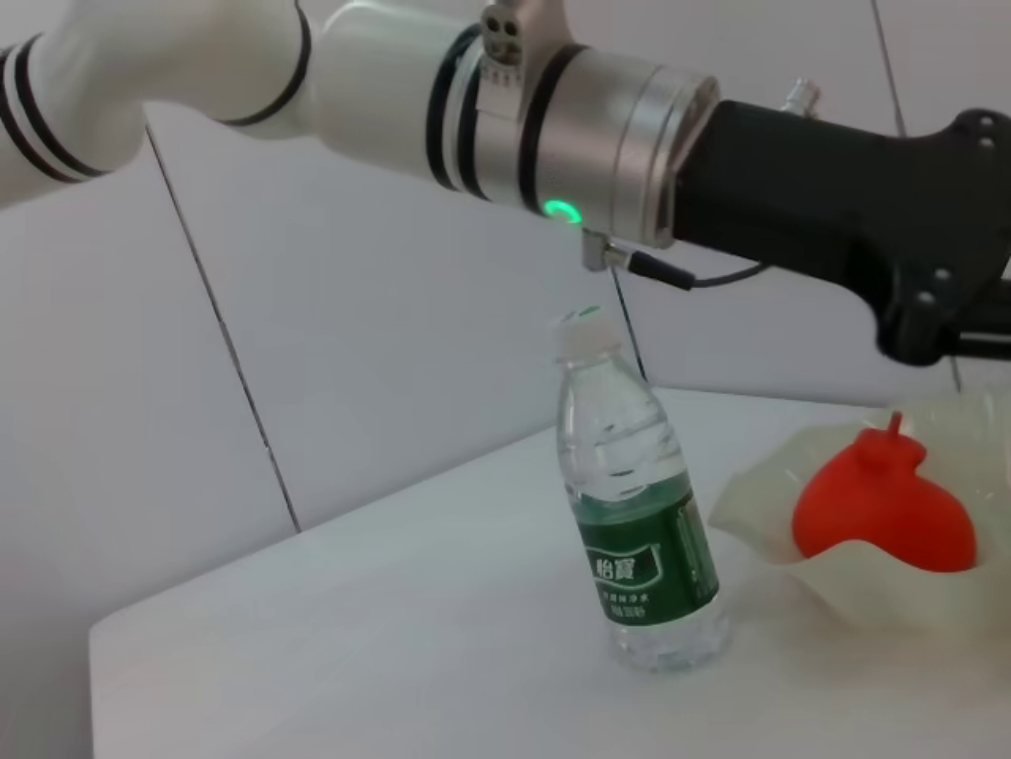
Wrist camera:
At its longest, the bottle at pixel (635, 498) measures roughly 18 cm.
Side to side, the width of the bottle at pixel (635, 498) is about 6 cm.
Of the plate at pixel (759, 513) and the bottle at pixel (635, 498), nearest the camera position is the bottle.
